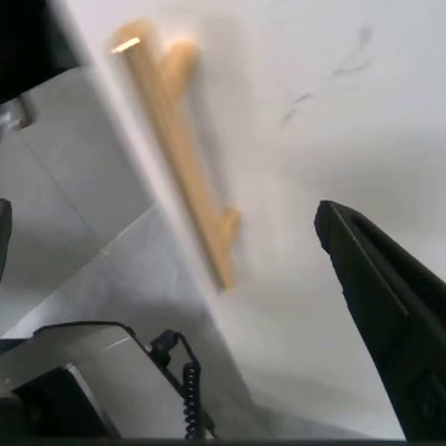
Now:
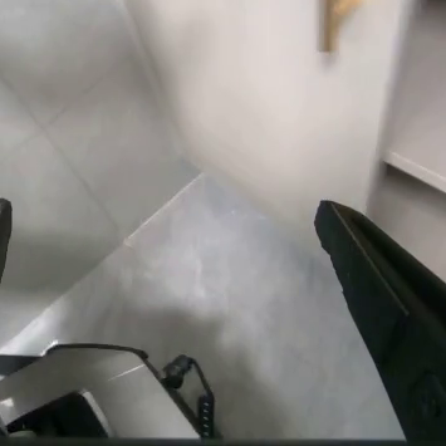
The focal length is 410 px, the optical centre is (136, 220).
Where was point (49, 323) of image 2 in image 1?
[39, 317]
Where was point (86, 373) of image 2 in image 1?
[71, 349]
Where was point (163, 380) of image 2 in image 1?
[150, 352]
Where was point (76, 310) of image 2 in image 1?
[63, 306]
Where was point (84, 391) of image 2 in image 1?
[70, 366]
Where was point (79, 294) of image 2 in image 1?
[69, 292]
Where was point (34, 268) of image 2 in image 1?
[24, 261]
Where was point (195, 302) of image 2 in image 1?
[184, 294]
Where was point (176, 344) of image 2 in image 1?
hidden
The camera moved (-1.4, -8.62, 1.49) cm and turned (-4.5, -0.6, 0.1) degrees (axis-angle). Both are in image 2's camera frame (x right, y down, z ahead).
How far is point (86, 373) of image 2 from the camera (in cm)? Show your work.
Same point in image 1: (71, 349)
Lens distortion: small
Corrected for the turn = (71, 349) rotated by (4.5, 0.6, -0.1) degrees = (77, 314)
Parallax in y = 314 - 373 = -59 px
Pixels from centre = 314 - 220 = 94 px
Depth = (focal length × move down - pixels from centre × move ahead) / parallax = (410 × (-8.62) - 94 × 1.49) / (-59) = (-3534.2 - 140.06) / (-59) = -3674.26 / (-59) = 62.3 cm
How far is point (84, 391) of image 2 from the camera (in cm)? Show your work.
Same point in image 1: (70, 366)
Lens distortion: small
Corrected for the turn = (70, 366) rotated by (4.5, 0.6, -0.1) degrees = (76, 331)
Parallax in y = 331 - 391 = -60 px
Pixels from centre = 331 - 220 = 111 px
Depth = (focal length × move down - pixels from centre × move ahead) / parallax = (410 × (-8.62) - 111 × 1.49) / (-60) = (-3534.2 - 165.39) / (-60) = -3699.59 / (-60) = 61.7 cm
